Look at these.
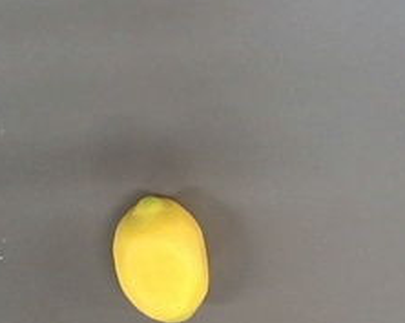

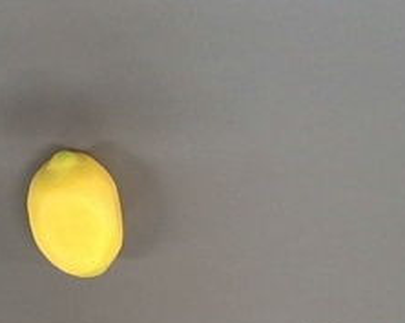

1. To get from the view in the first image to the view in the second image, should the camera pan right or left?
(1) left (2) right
(2) right
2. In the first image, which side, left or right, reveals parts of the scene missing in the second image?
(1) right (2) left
(2) left
